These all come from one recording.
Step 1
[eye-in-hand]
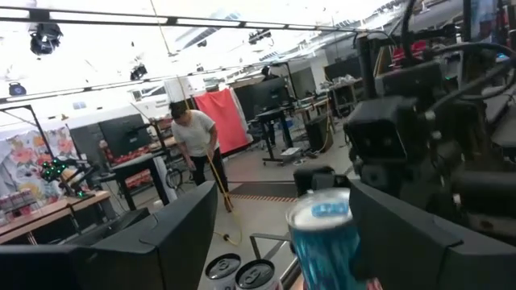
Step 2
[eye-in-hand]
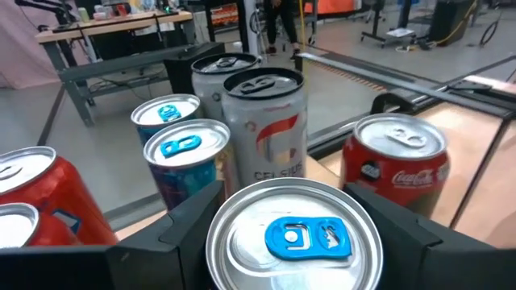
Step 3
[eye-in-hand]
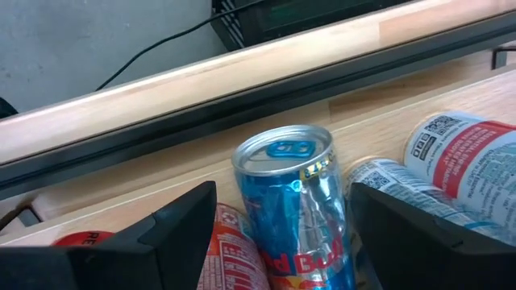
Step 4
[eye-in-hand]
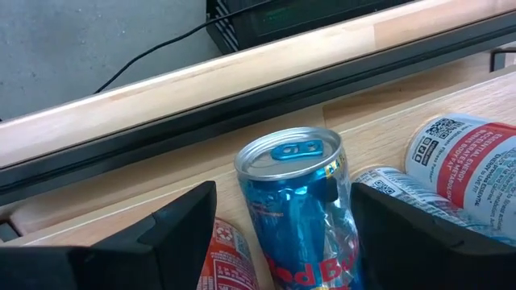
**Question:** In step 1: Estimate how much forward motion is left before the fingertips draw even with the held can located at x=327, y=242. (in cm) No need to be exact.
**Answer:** About 3cm along the axis.

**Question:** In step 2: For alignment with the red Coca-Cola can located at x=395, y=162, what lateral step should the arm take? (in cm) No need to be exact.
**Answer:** Around 7cm right.

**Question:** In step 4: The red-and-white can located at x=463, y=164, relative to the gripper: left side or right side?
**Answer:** I'm going with right.

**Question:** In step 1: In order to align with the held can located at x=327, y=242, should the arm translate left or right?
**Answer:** From what I can see, right.

